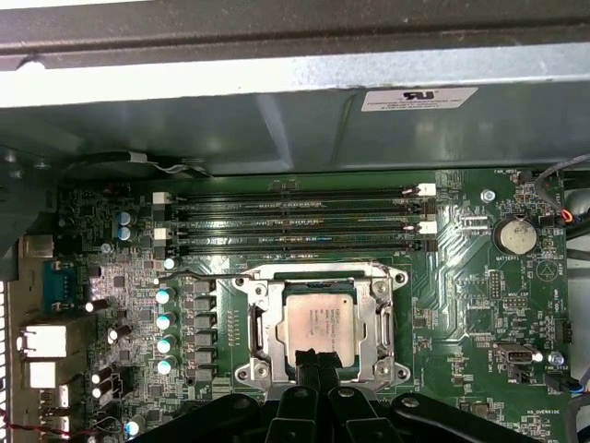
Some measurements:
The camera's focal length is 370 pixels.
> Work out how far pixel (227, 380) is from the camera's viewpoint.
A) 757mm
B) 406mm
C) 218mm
C) 218mm
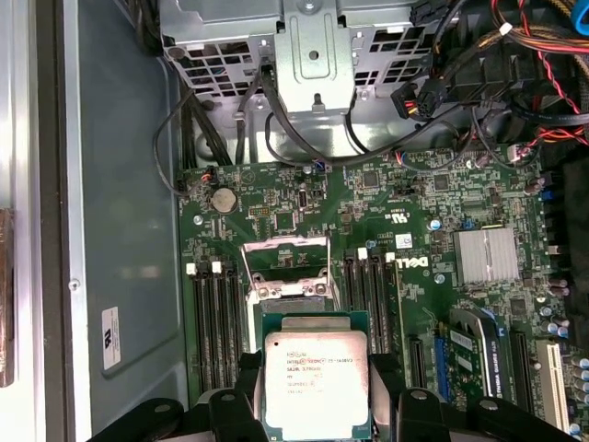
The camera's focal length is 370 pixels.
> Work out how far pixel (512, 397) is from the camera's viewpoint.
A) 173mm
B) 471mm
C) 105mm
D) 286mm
D) 286mm
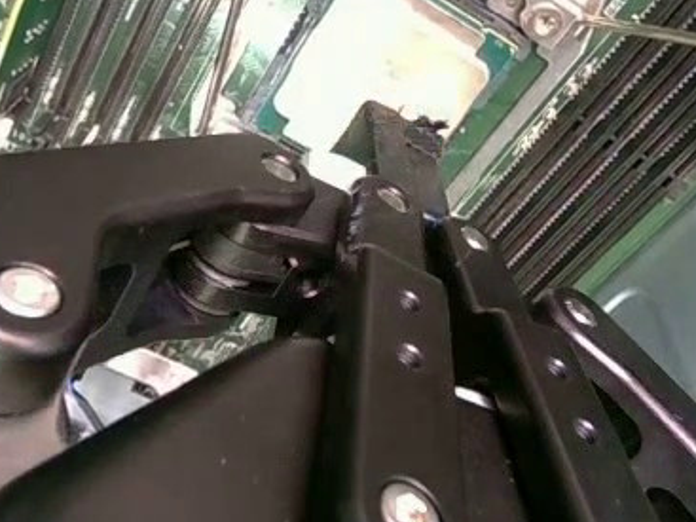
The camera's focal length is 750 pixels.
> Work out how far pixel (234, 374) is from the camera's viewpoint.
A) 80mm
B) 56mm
A) 80mm
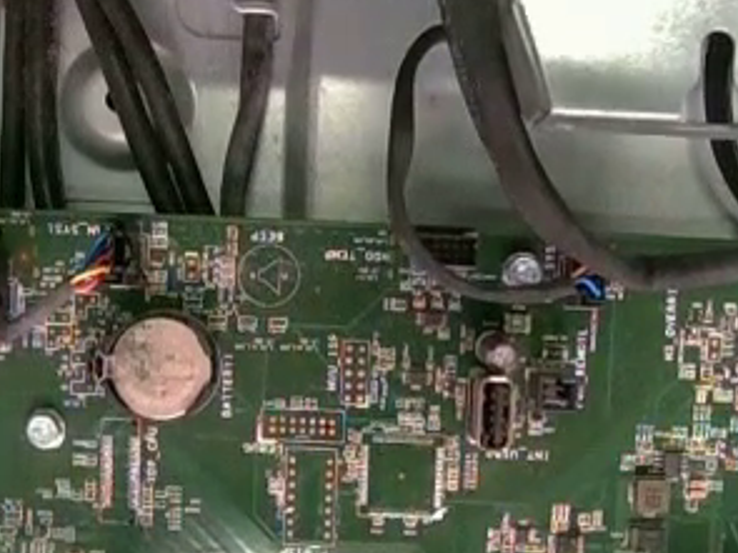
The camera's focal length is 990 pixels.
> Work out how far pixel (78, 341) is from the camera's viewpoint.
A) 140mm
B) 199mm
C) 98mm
B) 199mm
